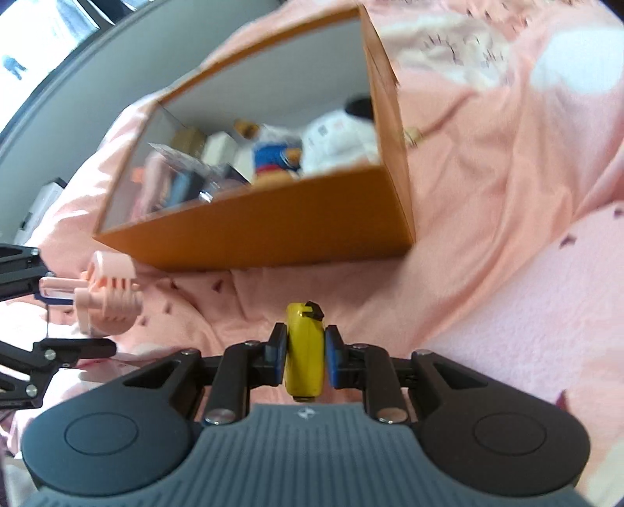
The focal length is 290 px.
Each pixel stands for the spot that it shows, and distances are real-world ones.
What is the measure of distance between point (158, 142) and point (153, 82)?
131.8cm

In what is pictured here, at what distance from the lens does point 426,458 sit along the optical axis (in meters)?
0.040

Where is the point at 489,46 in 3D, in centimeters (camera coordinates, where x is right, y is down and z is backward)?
(24.6, -29.1, -25.2)

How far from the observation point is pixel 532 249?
146mm

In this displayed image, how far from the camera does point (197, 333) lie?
0.259 m

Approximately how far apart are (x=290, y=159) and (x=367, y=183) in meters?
0.120

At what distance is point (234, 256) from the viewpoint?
255 millimetres

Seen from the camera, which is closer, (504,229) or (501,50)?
(504,229)

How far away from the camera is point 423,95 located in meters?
0.266

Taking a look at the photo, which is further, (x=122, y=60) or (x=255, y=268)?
(x=122, y=60)

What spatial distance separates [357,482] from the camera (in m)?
0.036

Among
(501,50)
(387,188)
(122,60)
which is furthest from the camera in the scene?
(122,60)

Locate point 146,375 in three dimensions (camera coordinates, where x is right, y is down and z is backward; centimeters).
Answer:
(-4.6, 3.3, -7.1)

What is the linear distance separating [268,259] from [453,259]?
0.496 feet

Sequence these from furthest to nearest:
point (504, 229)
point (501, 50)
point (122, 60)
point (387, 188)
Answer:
point (122, 60) > point (501, 50) > point (504, 229) > point (387, 188)

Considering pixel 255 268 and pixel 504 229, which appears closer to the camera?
pixel 504 229

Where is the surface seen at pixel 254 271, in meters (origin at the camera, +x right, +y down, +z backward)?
(-0.049, 0.009, -0.276)

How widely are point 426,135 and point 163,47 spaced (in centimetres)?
164.2

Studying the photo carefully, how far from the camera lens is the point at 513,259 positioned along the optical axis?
15.0cm

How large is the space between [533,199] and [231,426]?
21.9cm

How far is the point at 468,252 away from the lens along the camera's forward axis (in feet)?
0.558

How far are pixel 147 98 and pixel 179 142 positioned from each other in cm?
16.8

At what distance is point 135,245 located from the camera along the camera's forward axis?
25.7 cm
